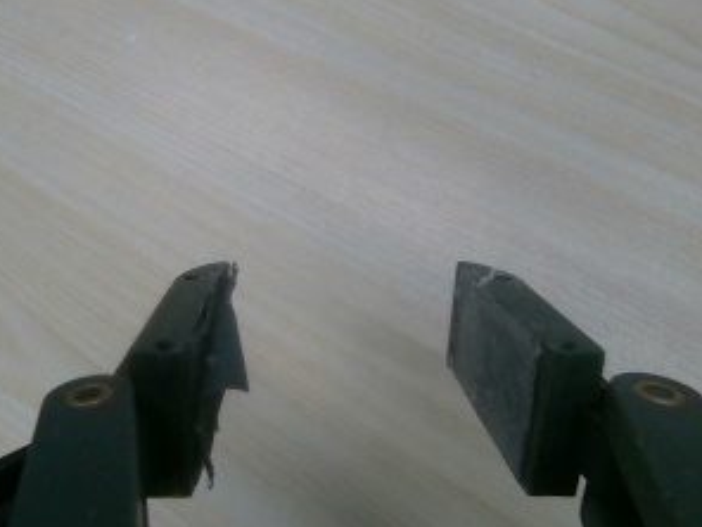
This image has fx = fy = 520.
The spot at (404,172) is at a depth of 6.2 inches.
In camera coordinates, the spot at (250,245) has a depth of 6.1 inches.
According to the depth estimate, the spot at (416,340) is 5.8 inches from the camera.
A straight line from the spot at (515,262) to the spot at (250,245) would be 3.0 inches long.
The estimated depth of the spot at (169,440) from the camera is 2.8 inches.
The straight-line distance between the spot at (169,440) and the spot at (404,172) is 4.3 inches.
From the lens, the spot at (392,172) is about 6.2 inches away.
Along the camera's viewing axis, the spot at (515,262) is 5.9 inches out.
